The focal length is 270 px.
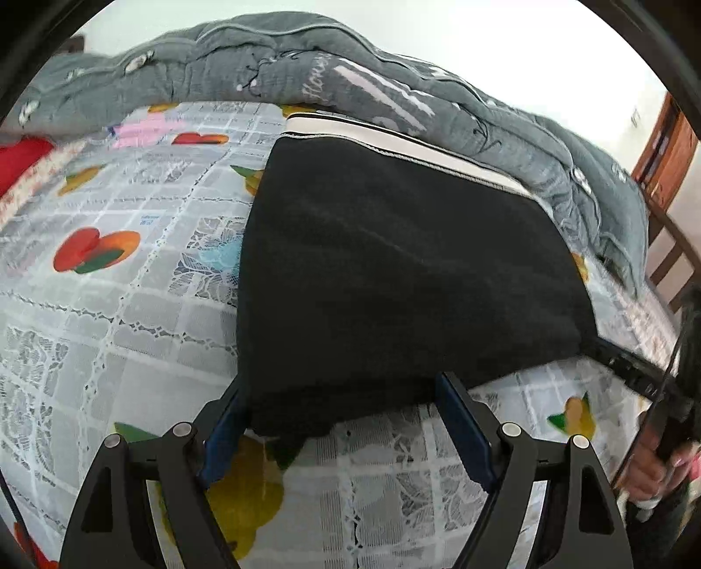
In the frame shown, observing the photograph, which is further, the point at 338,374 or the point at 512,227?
the point at 512,227

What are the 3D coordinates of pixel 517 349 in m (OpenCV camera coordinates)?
(0.101, 0.027, 0.135)

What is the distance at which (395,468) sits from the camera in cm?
10.4

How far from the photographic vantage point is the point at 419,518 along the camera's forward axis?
9.0 centimetres

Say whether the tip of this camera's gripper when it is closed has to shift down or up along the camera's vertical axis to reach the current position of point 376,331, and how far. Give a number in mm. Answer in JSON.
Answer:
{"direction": "up", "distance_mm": 23}

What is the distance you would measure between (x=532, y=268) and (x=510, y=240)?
0.106 ft

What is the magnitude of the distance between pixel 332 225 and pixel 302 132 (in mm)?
147

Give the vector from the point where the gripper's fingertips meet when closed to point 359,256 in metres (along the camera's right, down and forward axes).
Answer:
(0.007, -0.059, 0.006)

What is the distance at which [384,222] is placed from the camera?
163 mm

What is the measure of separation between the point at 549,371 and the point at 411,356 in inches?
5.78

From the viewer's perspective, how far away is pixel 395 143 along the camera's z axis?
24.2 cm

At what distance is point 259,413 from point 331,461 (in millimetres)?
39

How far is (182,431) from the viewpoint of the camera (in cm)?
6.6

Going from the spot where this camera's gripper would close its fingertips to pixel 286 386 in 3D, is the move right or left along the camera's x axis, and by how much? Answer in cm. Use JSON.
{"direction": "left", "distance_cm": 2.1}

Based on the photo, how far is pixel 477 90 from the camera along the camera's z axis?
1.200 ft

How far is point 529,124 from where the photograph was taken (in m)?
0.355

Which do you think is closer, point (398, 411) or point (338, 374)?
point (338, 374)

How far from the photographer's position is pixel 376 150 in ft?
0.747

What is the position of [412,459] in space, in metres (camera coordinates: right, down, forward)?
(0.031, 0.072, 0.108)

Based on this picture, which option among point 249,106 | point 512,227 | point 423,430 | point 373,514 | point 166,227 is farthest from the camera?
point 249,106

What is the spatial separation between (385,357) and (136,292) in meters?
0.137

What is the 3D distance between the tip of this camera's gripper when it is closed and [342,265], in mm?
54

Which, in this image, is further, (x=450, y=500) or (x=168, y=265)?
(x=168, y=265)

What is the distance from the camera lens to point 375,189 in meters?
0.185

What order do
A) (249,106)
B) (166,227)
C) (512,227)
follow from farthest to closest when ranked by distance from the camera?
(249,106)
(512,227)
(166,227)

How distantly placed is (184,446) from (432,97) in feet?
1.708

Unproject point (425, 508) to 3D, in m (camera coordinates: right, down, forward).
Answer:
(0.036, 0.093, 0.093)
